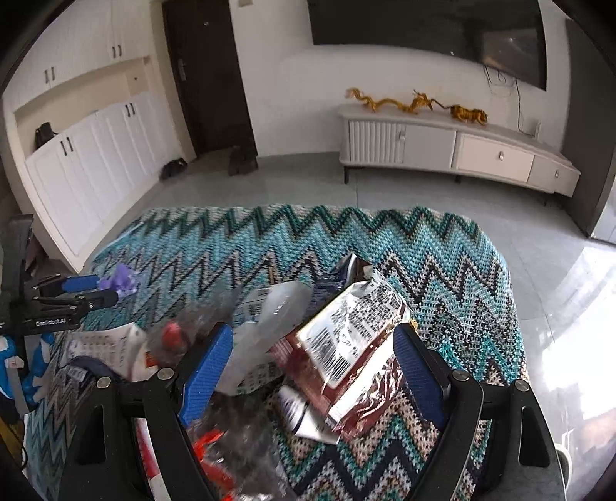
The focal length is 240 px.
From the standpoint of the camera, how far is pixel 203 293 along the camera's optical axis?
22.6 centimetres

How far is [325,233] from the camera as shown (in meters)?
0.266

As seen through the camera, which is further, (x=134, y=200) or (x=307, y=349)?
(x=134, y=200)

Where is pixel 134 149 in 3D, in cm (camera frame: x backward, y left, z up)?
(-144.5, 154.0, 97.3)

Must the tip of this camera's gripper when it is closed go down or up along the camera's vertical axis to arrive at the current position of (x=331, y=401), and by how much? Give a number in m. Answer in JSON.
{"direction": "down", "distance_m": 0.037}

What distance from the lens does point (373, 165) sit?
116.8 cm

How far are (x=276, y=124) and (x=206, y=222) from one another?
1315mm

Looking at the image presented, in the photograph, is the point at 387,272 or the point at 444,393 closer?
the point at 444,393

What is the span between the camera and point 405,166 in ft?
3.731

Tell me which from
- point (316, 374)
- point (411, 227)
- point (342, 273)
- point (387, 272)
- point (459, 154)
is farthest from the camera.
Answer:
point (459, 154)

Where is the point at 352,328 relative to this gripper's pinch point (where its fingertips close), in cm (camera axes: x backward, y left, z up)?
(-0.2, -2.1, -0.1)

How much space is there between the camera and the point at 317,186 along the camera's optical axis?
128.1 cm

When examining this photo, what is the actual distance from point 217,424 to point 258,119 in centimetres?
161.3

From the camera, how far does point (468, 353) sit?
0.152m

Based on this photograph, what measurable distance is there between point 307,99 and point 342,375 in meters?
1.464

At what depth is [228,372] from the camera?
13.5 centimetres

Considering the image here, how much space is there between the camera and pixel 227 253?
26.2 centimetres

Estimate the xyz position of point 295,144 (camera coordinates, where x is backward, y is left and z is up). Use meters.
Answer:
(-1.417, 0.115, 0.771)

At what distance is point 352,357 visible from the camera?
12.5 cm

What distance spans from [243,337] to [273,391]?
52mm

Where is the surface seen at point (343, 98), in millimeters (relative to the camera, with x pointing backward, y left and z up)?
(-1117, -176, 936)

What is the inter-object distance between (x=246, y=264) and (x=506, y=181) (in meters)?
1.562

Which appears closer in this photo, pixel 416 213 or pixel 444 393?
pixel 444 393

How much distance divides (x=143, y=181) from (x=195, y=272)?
2101 mm

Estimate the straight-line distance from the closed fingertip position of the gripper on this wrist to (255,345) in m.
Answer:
0.037

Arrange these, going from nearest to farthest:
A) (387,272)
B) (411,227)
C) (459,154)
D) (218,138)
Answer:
(387,272) → (411,227) → (459,154) → (218,138)

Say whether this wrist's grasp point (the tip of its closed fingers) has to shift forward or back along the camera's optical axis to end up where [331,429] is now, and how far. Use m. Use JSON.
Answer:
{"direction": "back", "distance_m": 0.022}
